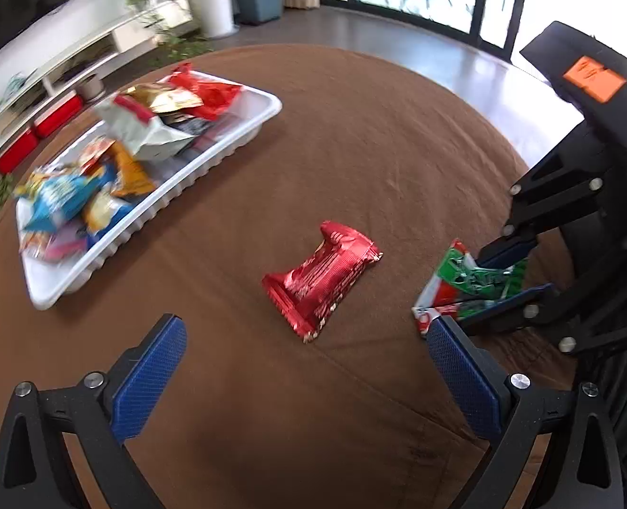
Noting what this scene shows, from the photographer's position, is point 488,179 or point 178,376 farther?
point 488,179

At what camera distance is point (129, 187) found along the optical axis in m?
0.212

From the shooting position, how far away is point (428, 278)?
199 millimetres

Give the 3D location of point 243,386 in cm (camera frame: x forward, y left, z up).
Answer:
(16.6, 4.3, -8.3)

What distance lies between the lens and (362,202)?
0.234 metres

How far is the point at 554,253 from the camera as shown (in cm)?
19.4

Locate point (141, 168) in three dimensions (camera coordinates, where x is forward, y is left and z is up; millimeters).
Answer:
(230, 160, 78)

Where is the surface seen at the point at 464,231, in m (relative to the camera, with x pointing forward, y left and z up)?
(0.215, -0.123, 0.017)

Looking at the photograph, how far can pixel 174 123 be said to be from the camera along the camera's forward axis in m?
0.221

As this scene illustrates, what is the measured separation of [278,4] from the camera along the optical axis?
5.589 feet

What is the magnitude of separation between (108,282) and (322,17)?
258.3cm

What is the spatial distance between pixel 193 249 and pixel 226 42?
208.9 cm

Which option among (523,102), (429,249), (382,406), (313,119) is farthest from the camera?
(523,102)

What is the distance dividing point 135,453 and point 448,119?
43.5 centimetres

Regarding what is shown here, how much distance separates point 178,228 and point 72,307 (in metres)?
0.125

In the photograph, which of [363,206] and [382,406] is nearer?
[382,406]

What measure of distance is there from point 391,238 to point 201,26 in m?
2.249

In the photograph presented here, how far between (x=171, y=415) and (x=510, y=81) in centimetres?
226.4

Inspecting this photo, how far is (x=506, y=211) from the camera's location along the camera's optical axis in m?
0.218

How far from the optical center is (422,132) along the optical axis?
27.8cm

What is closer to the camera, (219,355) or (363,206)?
(219,355)

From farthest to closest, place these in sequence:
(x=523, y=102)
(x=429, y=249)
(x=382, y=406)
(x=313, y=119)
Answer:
(x=523, y=102) → (x=313, y=119) → (x=429, y=249) → (x=382, y=406)

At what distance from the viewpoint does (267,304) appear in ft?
0.634
